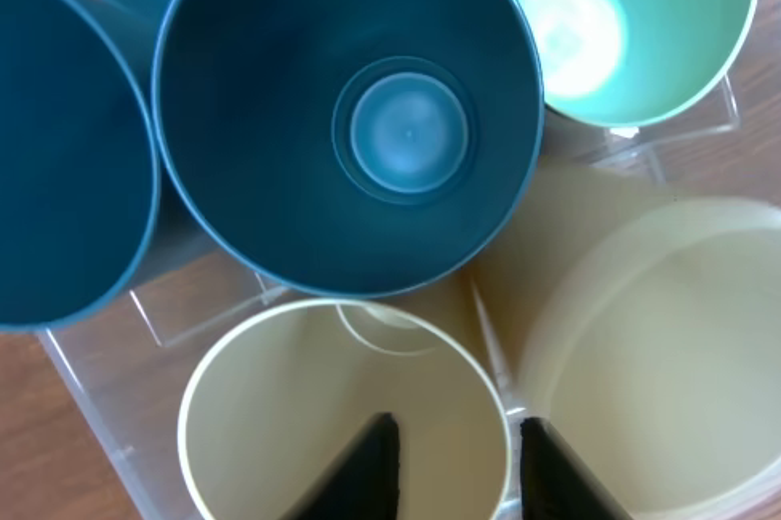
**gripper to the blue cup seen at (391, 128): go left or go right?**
Left

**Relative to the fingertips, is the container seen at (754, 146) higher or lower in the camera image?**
Higher

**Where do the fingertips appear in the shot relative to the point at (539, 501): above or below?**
Above

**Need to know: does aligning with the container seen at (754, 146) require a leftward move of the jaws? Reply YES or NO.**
NO

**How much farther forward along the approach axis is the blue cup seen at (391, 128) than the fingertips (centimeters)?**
19.3 cm

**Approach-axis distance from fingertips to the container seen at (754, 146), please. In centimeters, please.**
21.8 cm

